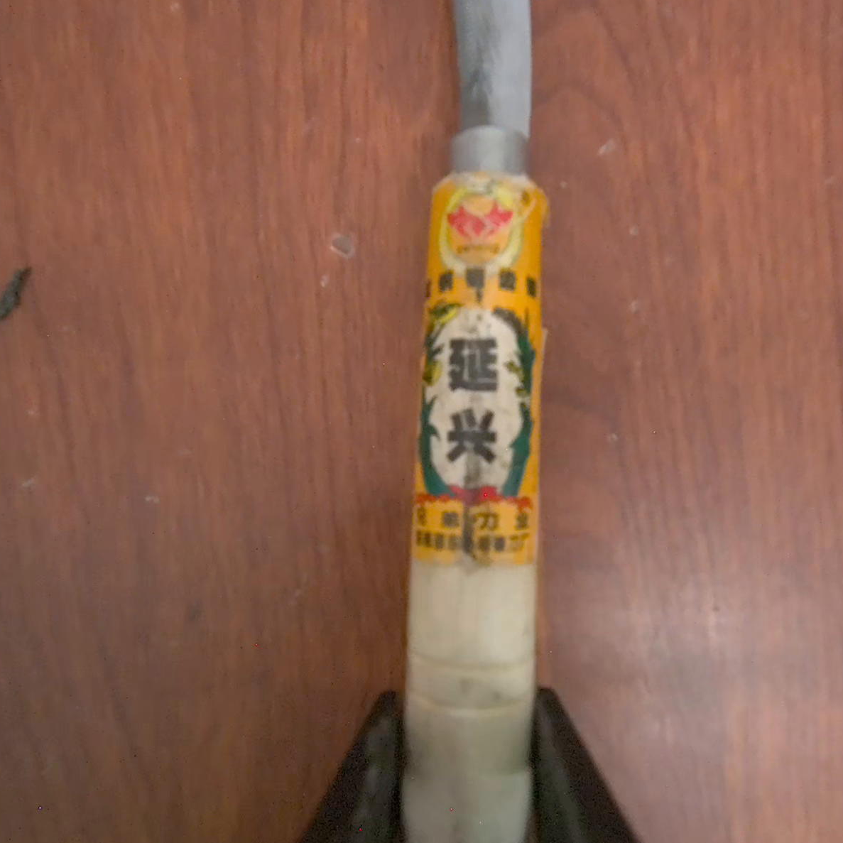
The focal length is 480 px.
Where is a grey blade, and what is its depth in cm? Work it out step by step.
Pixel: (495, 79)
Opposite edges: (459, 66), (530, 65)
Span in pixels = √((530 - 459)² + (66 - 65)²) = 71 px
Actual span ≈ 1.4 cm
Distance from the camera = focal length · actual span / span in pixels = 480 · 1.4 / 71 = 9.5 cm
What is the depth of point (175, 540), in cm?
10.0
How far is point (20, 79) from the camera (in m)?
0.099
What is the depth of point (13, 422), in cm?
9.9
